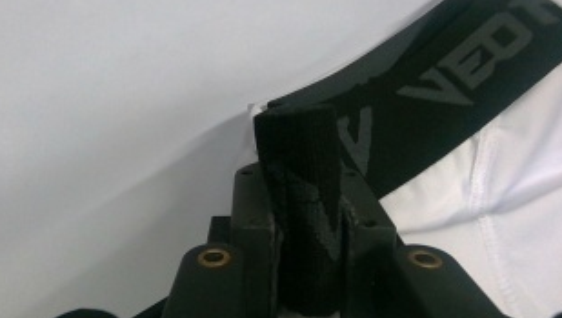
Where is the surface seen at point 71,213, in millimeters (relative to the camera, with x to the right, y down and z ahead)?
(-63, 16, 115)

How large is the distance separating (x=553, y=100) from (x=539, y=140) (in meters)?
0.02

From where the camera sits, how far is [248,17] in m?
0.17

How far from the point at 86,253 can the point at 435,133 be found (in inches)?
4.18

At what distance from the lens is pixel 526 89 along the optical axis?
0.14 meters

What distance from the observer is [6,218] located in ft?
0.36

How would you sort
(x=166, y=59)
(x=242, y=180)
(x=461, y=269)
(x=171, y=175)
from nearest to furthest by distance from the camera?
1. (x=461, y=269)
2. (x=242, y=180)
3. (x=171, y=175)
4. (x=166, y=59)

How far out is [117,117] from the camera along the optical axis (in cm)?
13.4

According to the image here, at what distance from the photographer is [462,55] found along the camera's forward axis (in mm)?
130

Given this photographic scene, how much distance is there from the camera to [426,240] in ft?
0.37

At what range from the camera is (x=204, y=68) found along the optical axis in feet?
0.49

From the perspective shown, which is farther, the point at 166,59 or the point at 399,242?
the point at 166,59

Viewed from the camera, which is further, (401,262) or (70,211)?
(70,211)

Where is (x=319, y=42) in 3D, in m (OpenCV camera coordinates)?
(0.016, -0.049, 0.168)

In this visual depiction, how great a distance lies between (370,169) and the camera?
0.357 feet

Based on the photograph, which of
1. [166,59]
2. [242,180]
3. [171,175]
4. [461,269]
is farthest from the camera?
[166,59]

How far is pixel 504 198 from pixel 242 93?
0.314ft

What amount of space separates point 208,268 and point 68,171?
7.7 centimetres

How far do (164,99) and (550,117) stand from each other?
0.14 meters

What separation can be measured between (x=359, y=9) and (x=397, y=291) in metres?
0.15

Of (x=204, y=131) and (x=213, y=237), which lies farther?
(x=204, y=131)

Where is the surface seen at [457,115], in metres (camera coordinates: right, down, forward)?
(0.053, -0.013, 0.121)

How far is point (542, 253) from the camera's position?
124mm
